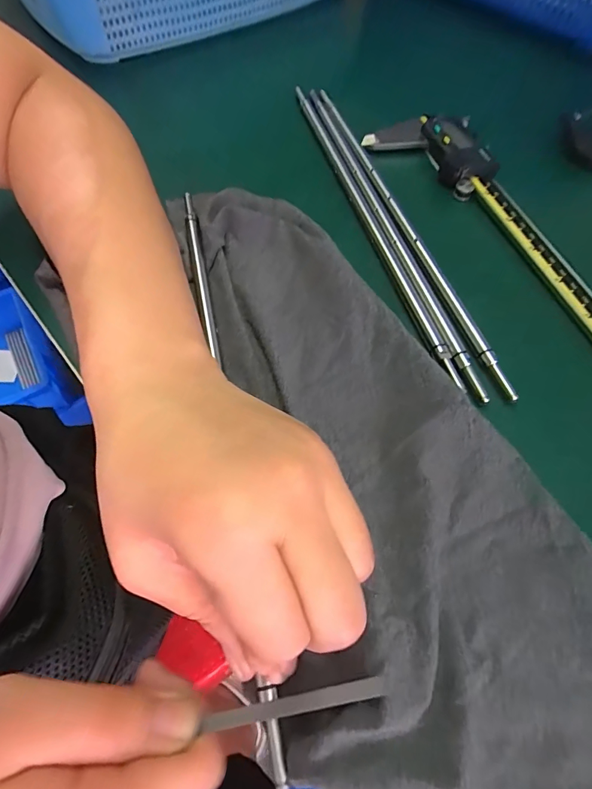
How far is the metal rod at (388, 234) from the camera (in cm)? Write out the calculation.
Endpoints: (297, 93), (486, 392)
Real span ≈ 21.4 cm
Span in the image = √((486 - 297)² + (392 - 93)²) = 354 px
Focal length ≈ 400 px
Depth = focal length × real span / span in the image = 400 × 21.4 / 354 = 24.2 cm
